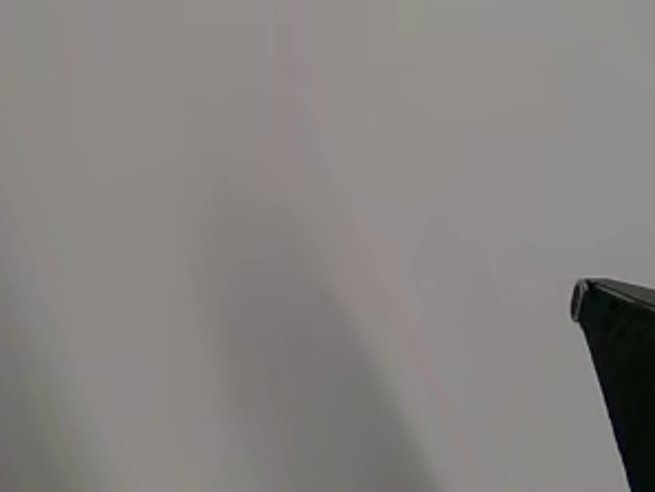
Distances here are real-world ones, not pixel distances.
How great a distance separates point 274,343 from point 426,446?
0.089ft

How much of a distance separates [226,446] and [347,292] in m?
0.031

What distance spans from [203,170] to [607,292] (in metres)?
0.071

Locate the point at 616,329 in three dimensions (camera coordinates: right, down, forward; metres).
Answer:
(0.030, 0.009, 0.093)

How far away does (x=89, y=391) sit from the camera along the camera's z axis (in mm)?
123

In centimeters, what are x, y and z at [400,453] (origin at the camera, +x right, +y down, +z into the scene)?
(1.0, 3.0, 12.8)

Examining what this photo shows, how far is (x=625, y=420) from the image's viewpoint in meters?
0.093

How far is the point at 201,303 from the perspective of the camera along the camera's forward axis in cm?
13.3

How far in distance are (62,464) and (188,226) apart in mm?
42

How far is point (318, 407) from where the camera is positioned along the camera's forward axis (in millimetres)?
129

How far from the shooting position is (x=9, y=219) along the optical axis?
0.430ft

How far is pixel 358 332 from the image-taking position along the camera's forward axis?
0.446ft

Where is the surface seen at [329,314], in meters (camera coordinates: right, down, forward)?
(0.000, 0.011, 0.137)

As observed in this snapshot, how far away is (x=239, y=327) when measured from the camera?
133 mm

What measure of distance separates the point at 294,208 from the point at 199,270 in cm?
1.9

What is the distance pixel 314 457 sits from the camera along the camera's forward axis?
0.412 ft

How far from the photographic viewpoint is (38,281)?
128mm
